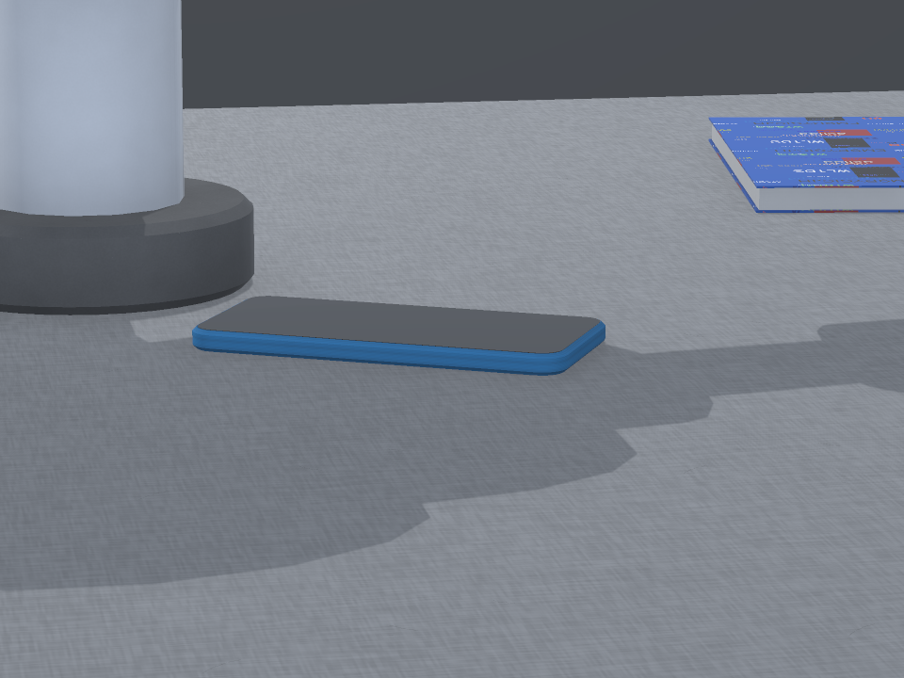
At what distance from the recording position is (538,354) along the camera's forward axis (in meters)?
1.160

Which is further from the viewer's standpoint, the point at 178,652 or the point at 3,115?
the point at 3,115

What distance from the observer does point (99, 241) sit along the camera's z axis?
1.254 metres

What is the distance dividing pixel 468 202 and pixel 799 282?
232 millimetres

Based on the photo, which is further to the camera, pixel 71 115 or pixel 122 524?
pixel 71 115

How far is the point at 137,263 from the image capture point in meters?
1.261

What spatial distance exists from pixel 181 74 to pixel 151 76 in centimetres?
3.2

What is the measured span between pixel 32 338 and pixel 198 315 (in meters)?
0.073

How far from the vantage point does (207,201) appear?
1.314 m

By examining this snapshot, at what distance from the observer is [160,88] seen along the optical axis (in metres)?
1.288

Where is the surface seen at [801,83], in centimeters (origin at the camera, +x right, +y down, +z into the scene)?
(22.2, -16.2, 204.9)

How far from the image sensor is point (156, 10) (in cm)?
128.0

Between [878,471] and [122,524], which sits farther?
[878,471]

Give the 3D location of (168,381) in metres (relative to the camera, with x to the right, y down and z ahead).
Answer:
(-0.101, 0.015, 1.151)

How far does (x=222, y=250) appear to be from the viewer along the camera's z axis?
1287mm

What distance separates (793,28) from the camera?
6.695 ft

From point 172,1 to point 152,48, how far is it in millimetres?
23

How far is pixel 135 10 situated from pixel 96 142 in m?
0.054

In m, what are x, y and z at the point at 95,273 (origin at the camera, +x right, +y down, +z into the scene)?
(-0.139, -0.025, 1.257)

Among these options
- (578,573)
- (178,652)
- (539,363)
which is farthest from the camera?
(539,363)

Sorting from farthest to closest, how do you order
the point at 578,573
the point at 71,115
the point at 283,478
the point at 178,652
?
1. the point at 71,115
2. the point at 283,478
3. the point at 578,573
4. the point at 178,652

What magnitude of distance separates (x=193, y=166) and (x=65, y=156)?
0.345 metres

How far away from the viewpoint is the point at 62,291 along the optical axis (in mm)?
1257
